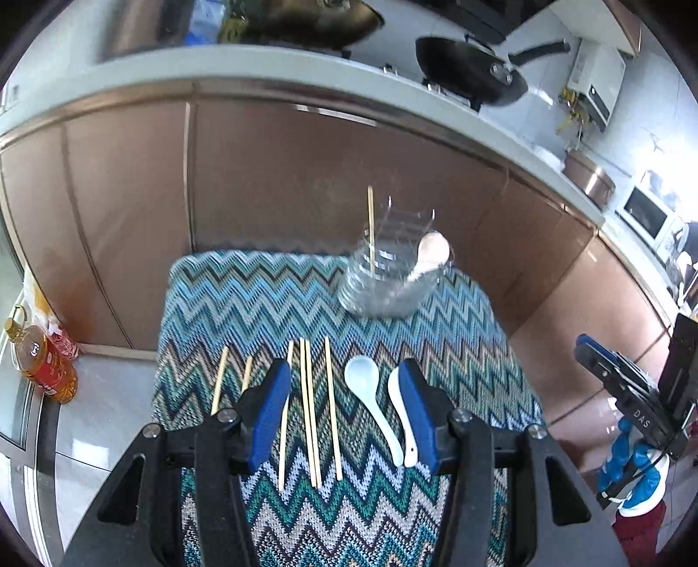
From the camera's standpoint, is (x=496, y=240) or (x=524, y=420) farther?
(x=496, y=240)

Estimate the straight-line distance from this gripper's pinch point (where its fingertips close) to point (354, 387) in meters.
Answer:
0.21

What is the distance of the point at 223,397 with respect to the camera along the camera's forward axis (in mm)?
273

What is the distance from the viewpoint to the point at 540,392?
86.5 centimetres

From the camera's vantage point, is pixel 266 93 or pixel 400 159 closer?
pixel 266 93

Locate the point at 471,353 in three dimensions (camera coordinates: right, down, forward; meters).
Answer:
(0.221, 0.104, 0.426)

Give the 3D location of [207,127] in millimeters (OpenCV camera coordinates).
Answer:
(-191, -231, 283)

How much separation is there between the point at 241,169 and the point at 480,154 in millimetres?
404

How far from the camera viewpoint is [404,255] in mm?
389

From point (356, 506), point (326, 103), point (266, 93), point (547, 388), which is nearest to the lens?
point (356, 506)

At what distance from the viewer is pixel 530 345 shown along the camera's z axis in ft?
3.07

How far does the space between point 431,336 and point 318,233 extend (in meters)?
0.27

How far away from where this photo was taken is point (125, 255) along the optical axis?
388 millimetres

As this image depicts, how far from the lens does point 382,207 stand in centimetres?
45.2

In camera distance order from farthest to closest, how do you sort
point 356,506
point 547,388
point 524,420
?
1. point 547,388
2. point 524,420
3. point 356,506

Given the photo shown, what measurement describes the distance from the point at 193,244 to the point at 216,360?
0.776ft

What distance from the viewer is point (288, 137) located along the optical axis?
32.6 centimetres

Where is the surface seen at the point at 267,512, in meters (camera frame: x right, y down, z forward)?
(-0.080, 0.225, 0.198)

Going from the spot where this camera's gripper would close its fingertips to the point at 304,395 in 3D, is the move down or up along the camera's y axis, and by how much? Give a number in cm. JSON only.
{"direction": "down", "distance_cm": 8.9}

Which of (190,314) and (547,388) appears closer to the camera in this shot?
(190,314)

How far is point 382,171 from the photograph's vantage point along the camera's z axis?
0.40m

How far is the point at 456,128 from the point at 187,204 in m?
0.45

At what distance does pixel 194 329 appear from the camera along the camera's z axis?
1.017ft

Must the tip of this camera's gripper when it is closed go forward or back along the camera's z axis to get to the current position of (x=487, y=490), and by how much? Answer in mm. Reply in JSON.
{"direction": "back", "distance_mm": 84}

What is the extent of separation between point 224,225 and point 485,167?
0.48 meters

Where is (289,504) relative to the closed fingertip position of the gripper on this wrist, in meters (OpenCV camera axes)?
(-0.058, 0.185, 0.081)

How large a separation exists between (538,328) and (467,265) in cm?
60.9
